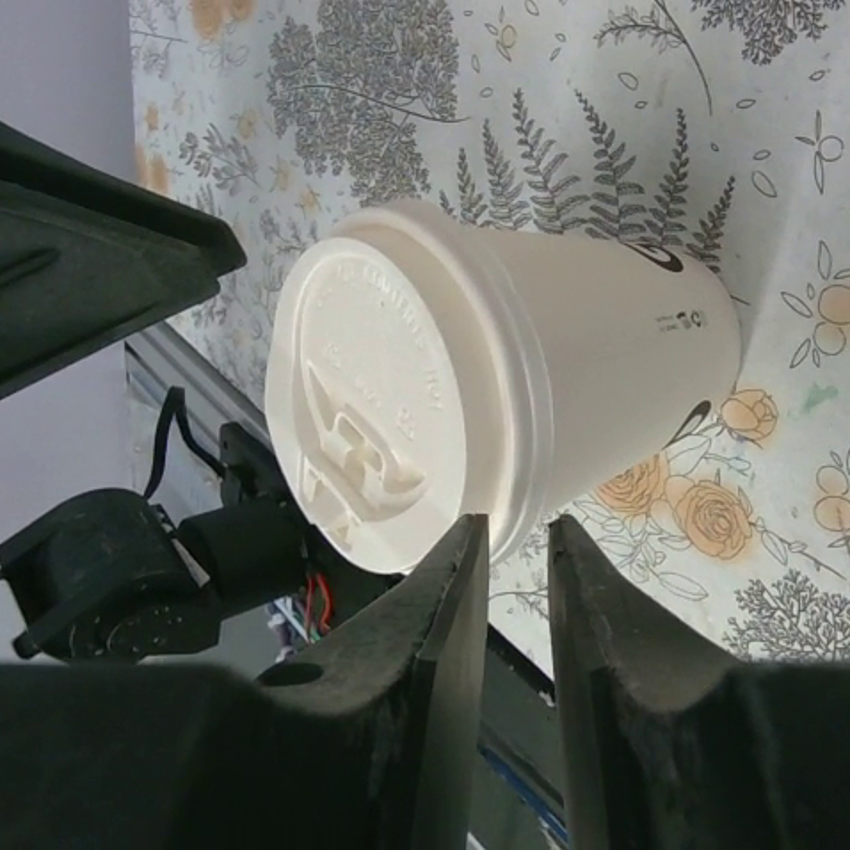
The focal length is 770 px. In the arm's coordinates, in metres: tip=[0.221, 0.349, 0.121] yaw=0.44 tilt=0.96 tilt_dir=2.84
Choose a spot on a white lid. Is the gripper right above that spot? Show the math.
White lid: at (365, 395)
Going straight down, the gripper lands at: (807, 414)
Gap right in the picture ≈ -0.051 m
Gap up in the picture ≈ 0.018 m
Picture right, in the arm's axes = (cos(yaw), sin(yaw)) = (cos(0.44), sin(0.44)) = (0.905, 0.426)
Picture up, in the arm's axes = (-sin(yaw), cos(yaw)) = (-0.426, 0.905)
Move = gap right * picture right + gap up * picture up = -0.051 * (0.905, 0.426) + 0.018 * (-0.426, 0.905) = (-0.054, -0.005) m
New position = tip + move = (0.221, 0.349) + (-0.054, -0.005) = (0.167, 0.344) m
Distance to move = sqrt((-0.054)^2 + (-0.005)^2) = 0.054 m
Lined up (within 0.02 m)? 0.054 >= 0.02, so no
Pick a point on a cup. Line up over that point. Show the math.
Cup: at (500, 360)
Going straight down, the gripper lands at: (807, 414)
Gap right in the picture ≈ -0.012 m
Gap up in the picture ≈ 0.030 m
Picture right, in the arm's axes = (cos(yaw), sin(yaw)) = (cos(0.44), sin(0.44)) = (0.905, 0.426)
Picture up, in the arm's axes = (-sin(yaw), cos(yaw)) = (-0.426, 0.905)
Move = gap right * picture right + gap up * picture up = -0.012 * (0.905, 0.426) + 0.030 * (-0.426, 0.905) = (-0.024, 0.022) m
New position = tip + move = (0.221, 0.349) + (-0.024, 0.022) = (0.197, 0.371) m
Distance to move = sqrt((-0.024)^2 + 0.022^2) = 0.033 m
Already lined up (within 0.02 m)? 0.033 >= 0.02, so no
